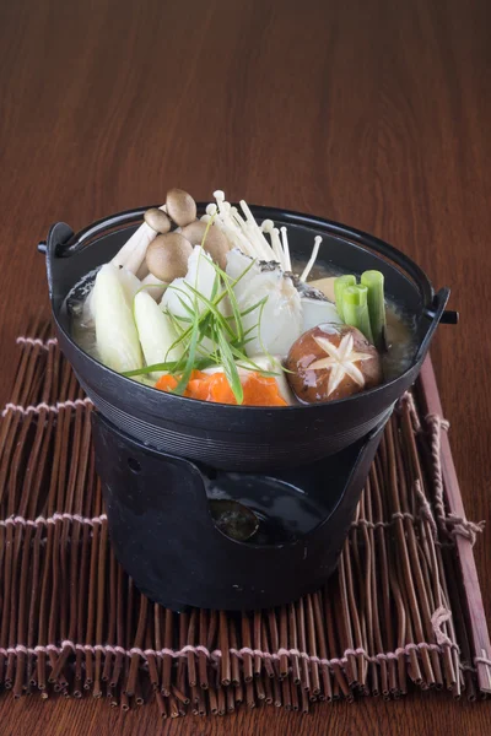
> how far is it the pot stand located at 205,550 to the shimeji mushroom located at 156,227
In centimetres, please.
15.6 centimetres
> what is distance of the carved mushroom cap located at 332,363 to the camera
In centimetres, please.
66.6 centimetres
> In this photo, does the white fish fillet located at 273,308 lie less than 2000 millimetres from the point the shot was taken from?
yes
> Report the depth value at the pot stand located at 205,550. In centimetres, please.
70.8 centimetres
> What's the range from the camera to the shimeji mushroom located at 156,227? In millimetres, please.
727 millimetres
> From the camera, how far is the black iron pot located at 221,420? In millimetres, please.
639 millimetres
